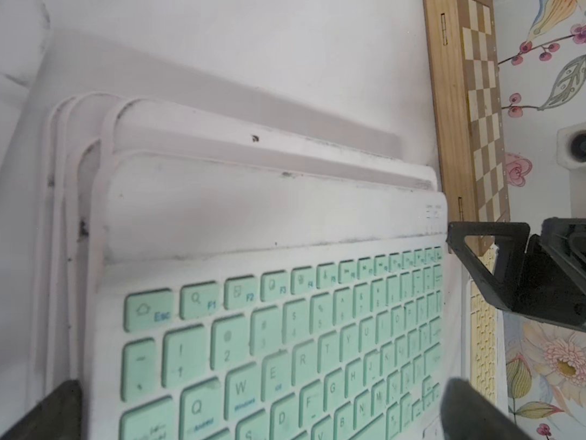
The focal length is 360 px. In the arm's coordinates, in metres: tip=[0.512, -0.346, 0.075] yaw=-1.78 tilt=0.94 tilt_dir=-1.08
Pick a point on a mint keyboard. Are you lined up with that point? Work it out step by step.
Mint keyboard: pixel (300, 382)
Spot straight below the gripper: (214, 377)
Offset right in the picture ≈ 0.043 m
Offset up in the picture ≈ -0.013 m
Picture right, in the arm's axes = (cos(yaw), sin(yaw)) = (cos(-1.78), sin(-1.78)) = (-0.208, -0.978)
Picture up, in the arm's axes = (-sin(yaw), cos(yaw)) = (0.978, -0.208)
Move = offset right × picture right + offset up × picture up = 0.043 × (-0.208, -0.978) + (-0.013) × (0.978, -0.208) = (-0.022, -0.039) m
Target = tip + move = (0.512, -0.346) + (-0.022, -0.039) = (0.490, -0.385) m
Distance to move = √((-0.022)² + (-0.039)²) = 0.045 m
Lined up (within 0.02 m)? 0.045 ≥ 0.02, so no
